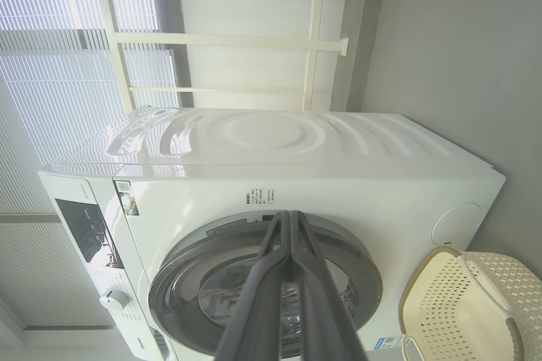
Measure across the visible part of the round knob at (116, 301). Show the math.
Actual size ≈ 5.3 cm
Edge pixels: (104, 292), (124, 307)
Size in pixels = sqrt((124 - 104)^2 + (307 - 292)^2) = 25 px
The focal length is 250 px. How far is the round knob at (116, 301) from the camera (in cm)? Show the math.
Depth = focal length * actual size / size in pixels = 250 * 5.3 / 25 = 53.0 cm
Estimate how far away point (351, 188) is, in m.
0.430
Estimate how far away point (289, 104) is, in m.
1.334
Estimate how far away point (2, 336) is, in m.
1.918
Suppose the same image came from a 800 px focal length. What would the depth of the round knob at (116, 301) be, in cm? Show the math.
Depth = focal length * actual size / size in pixels = 800 * 5.3 / 25 = 169.6 cm
